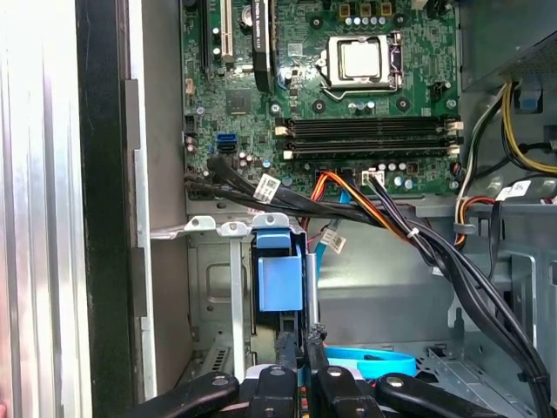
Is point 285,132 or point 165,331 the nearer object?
point 165,331

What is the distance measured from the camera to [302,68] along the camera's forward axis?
30.5cm

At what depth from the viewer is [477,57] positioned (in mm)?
292

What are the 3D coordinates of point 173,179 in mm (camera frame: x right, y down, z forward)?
(-82, -26, 268)

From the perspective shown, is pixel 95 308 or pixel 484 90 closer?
pixel 95 308

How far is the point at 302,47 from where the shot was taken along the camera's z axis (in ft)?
1.003

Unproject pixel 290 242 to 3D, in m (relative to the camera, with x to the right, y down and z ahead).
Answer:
(0.006, 0.014, 0.169)

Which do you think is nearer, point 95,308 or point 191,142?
point 95,308

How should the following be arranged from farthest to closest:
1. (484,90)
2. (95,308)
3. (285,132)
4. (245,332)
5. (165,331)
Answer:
(484,90) > (285,132) > (165,331) > (245,332) > (95,308)

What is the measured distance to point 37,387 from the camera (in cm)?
32.7

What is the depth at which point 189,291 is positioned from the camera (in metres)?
0.320

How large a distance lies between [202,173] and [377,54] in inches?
7.35

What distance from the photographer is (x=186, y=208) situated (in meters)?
0.313

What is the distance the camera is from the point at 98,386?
0.151m

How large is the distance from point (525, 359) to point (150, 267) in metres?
0.213

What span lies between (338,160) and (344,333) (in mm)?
162

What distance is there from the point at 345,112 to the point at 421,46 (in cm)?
9.1

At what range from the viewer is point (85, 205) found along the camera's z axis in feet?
0.489

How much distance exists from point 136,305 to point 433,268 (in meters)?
0.269

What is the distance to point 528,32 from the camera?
0.231 metres

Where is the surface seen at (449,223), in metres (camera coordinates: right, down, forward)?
(0.157, 0.010, 0.315)

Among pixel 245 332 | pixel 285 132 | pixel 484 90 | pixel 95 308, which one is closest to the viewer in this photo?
pixel 95 308

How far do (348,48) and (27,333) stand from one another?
399mm
